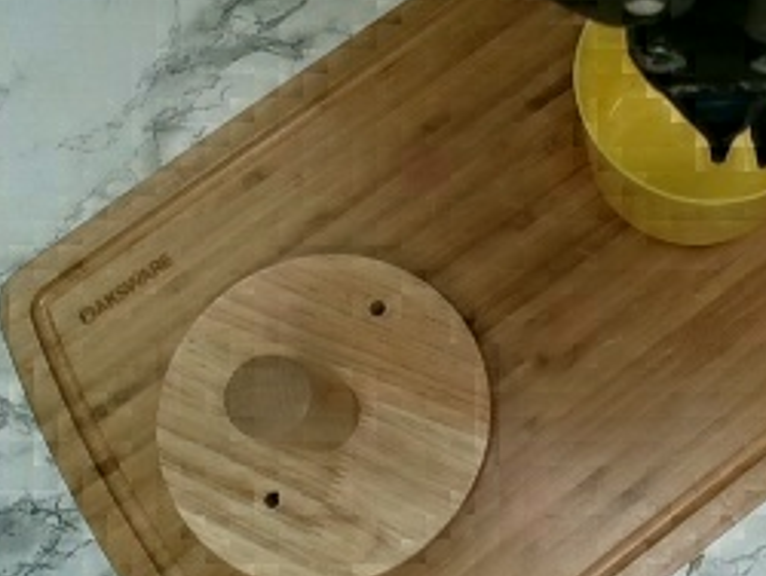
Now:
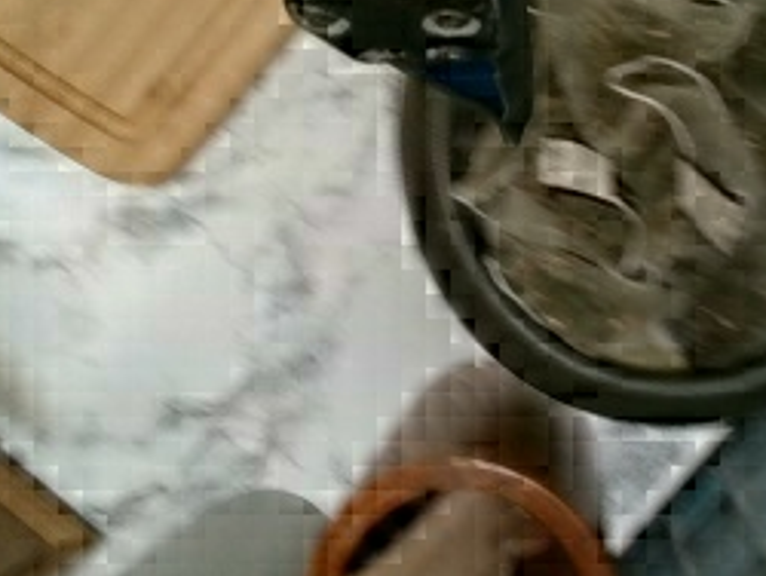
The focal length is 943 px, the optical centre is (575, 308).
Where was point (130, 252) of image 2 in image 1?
out of view
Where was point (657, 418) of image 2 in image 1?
out of view
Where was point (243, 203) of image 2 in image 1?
out of view
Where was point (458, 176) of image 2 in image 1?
out of view
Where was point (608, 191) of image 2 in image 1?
out of view
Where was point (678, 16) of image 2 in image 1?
out of view
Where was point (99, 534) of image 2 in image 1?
out of view
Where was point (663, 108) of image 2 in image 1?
out of view
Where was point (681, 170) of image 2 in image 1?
out of view
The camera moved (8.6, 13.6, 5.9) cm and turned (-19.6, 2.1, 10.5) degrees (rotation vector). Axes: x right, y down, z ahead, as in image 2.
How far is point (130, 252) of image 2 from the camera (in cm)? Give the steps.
Match in image 1: out of view, so can't triangulate
Estimated depth: about 40.3 cm
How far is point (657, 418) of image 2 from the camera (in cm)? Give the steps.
Match in image 1: out of view, so can't triangulate
Estimated depth: about 27.2 cm
